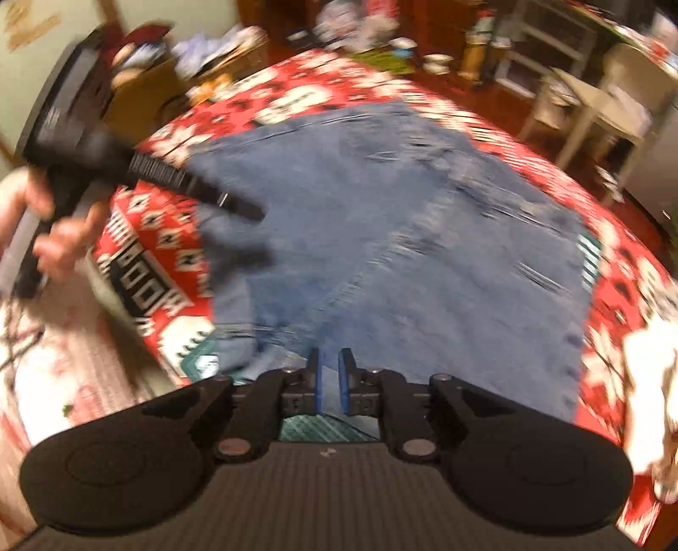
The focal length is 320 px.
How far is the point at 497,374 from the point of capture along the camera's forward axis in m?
0.245

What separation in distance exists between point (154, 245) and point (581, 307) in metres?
0.490

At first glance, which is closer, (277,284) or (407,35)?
(277,284)

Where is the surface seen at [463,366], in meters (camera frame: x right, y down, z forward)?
(0.119, 0.076, 0.250)

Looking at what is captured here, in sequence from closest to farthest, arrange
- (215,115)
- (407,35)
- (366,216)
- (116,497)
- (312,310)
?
(116,497) → (312,310) → (366,216) → (215,115) → (407,35)

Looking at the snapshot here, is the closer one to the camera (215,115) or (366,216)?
(366,216)

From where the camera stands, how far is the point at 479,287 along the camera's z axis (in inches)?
11.12

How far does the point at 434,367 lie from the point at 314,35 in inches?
85.35

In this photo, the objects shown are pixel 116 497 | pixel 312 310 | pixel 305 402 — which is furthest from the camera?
pixel 312 310

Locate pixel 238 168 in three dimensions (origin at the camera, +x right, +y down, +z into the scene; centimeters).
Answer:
(-10.9, -13.7, 36.2)

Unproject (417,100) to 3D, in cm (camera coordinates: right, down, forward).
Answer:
(15.0, -29.7, 44.8)

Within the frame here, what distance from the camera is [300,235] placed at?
1.027ft

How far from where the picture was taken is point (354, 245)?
305mm

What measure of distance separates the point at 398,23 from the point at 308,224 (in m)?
1.904

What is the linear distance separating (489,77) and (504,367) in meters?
1.828

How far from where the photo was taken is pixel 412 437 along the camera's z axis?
0.196ft

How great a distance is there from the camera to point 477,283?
0.933 feet

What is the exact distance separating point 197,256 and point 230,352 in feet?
0.376

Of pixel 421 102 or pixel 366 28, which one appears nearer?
pixel 421 102

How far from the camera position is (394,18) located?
55.38 inches

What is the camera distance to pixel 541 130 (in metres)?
1.226

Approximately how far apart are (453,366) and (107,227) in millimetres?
430

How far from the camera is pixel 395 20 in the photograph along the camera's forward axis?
1.407 meters
